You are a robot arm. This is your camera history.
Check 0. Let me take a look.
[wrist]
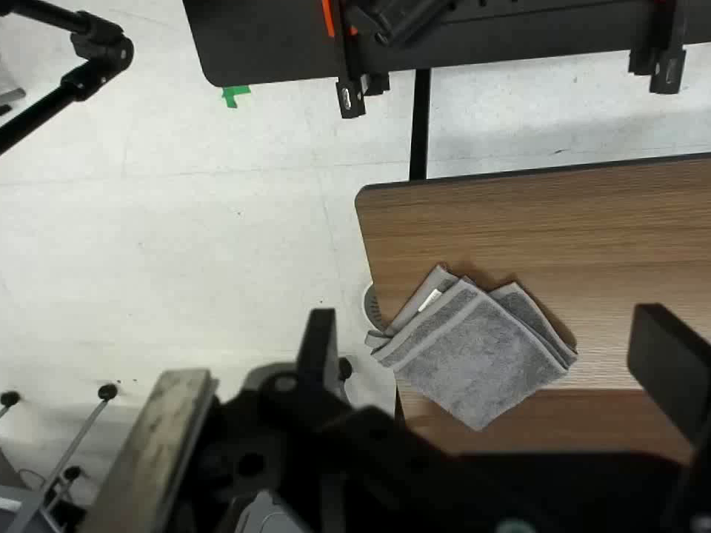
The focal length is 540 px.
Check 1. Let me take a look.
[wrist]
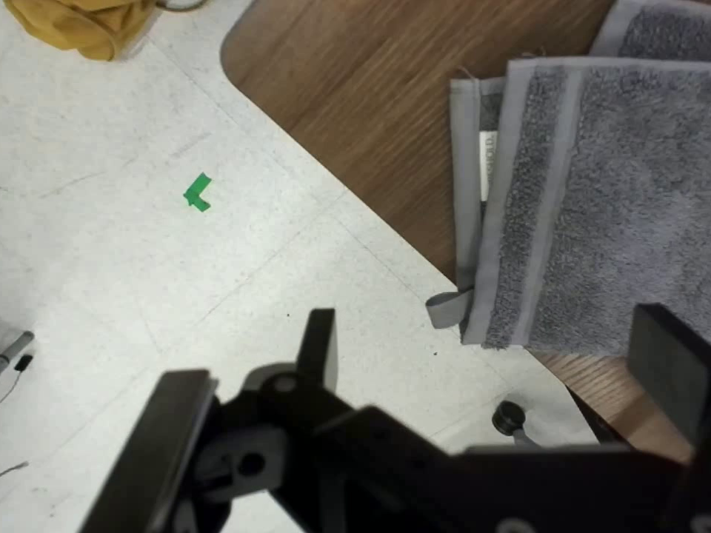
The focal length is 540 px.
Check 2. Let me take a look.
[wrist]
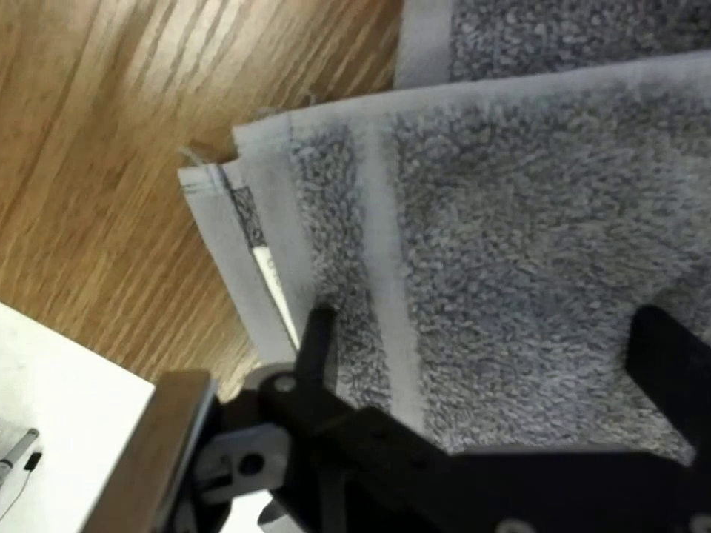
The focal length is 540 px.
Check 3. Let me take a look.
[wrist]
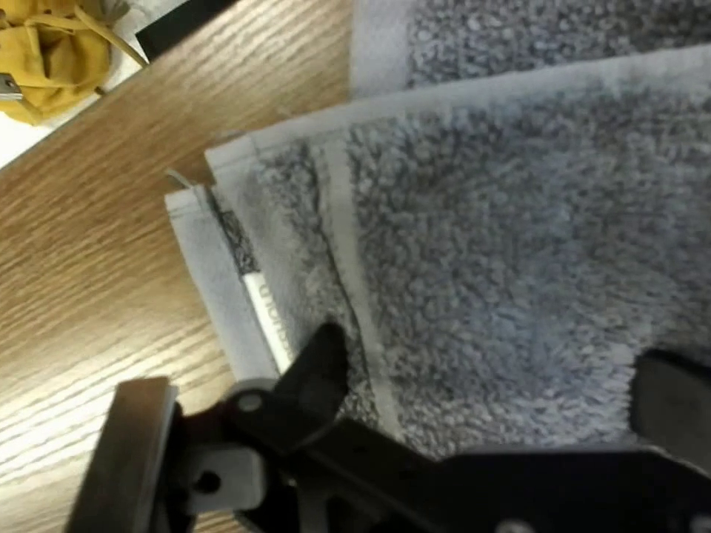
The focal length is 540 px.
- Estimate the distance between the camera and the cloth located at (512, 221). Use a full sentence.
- The cloth located at (512, 221) sits 5.3 in from the camera.
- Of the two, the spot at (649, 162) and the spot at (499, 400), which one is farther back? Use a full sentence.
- In this photo, of the spot at (649, 162) and the spot at (499, 400), the more distant one is the spot at (499, 400).
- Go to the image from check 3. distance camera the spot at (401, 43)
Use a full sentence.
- Measured from the camera, the spot at (401, 43) is 5.3 in away.
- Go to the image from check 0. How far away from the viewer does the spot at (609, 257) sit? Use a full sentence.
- The estimated depth of the spot at (609, 257) from the camera is 21.5 in.
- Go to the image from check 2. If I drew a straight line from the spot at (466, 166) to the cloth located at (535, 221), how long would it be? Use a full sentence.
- The segment joining the spot at (466, 166) and the cloth located at (535, 221) has a length of 1.0 in.
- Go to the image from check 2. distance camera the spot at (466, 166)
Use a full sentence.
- The spot at (466, 166) lies at roughly 5.8 in from the camera.
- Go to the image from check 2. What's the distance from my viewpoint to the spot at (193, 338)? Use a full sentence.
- The range from the camera to the spot at (193, 338) is 7.9 in.
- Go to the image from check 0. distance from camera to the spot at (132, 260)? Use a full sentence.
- Measured from the camera, the spot at (132, 260) is 68.2 in away.
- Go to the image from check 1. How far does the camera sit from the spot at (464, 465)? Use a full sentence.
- The camera sees the spot at (464, 465) at a depth of 3.4 in.
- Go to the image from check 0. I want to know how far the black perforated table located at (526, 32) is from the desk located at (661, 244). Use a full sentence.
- The black perforated table located at (526, 32) and the desk located at (661, 244) are 9.7 in apart.
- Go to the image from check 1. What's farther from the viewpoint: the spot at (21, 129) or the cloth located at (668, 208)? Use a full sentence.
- Between the spot at (21, 129) and the cloth located at (668, 208), the one lying at greater depth is the spot at (21, 129).
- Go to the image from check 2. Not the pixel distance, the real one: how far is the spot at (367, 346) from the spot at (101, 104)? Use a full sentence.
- Taking depth into account, the spot at (367, 346) and the spot at (101, 104) are 4.2 in apart.
